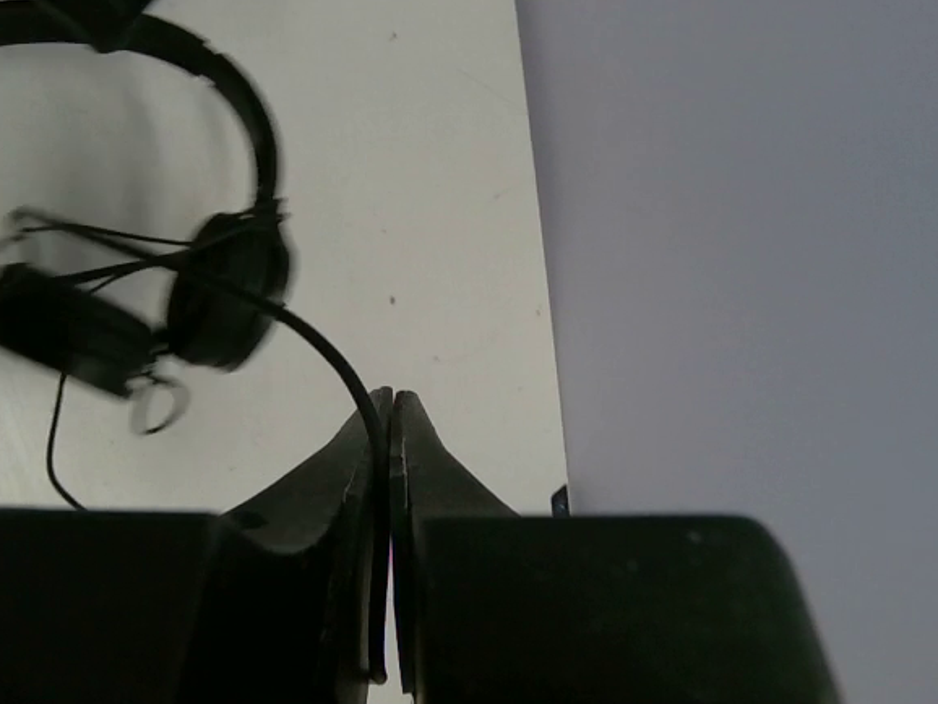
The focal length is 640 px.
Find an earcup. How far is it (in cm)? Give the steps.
Location: (41, 318)
Edge pixels: (48, 368), (83, 291)
Size in pixels = √((83 − 48)² + (368 − 291)²) = 85 px
Physical size ≈ 3.3 cm
Depth = focal length × physical size / size in pixels = 640 × 3.3 / 85 = 24.8 cm
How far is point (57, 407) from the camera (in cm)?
34.3
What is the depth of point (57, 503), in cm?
34.7
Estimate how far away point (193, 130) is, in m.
0.388
